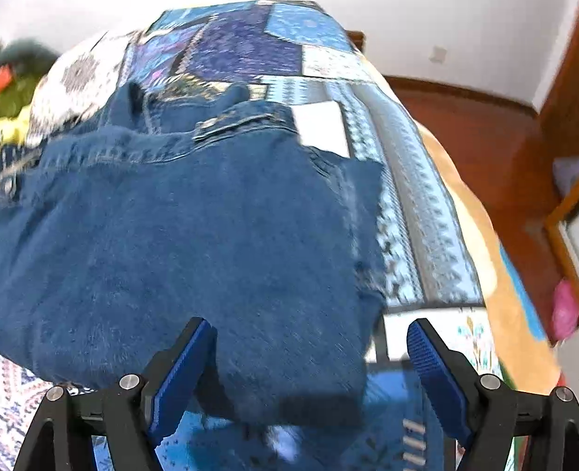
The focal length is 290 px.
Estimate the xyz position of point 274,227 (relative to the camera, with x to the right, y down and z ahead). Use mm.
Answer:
(-9, -5, 175)

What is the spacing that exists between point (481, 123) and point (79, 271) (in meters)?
1.729

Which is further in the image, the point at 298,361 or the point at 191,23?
the point at 191,23

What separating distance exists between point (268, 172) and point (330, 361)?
13.8 cm

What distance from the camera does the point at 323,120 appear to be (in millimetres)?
297

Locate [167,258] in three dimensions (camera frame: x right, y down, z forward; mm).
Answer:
(-76, 14, 168)

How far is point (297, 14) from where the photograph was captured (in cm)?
53.8

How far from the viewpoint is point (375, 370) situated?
0.460 ft

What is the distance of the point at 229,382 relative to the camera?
0.392 ft

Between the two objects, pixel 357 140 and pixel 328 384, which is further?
pixel 357 140

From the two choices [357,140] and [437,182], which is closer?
[437,182]

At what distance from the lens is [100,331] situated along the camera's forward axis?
0.132m

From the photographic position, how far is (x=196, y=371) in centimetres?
9.4

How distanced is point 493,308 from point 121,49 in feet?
2.554

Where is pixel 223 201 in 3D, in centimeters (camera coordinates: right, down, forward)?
(-4.6, -2.3, 19.5)

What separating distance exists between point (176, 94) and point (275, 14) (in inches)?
14.15

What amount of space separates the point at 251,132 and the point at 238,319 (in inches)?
6.37

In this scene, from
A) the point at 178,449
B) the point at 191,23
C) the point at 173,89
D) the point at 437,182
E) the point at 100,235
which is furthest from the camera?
the point at 191,23

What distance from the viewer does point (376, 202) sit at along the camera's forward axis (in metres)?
0.205

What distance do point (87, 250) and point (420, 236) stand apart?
0.247 meters

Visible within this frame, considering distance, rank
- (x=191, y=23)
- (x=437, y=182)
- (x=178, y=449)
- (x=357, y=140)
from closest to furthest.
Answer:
(x=178, y=449) < (x=437, y=182) < (x=357, y=140) < (x=191, y=23)

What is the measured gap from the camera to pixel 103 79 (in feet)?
1.515

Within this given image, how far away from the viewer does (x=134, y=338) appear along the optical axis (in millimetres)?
132
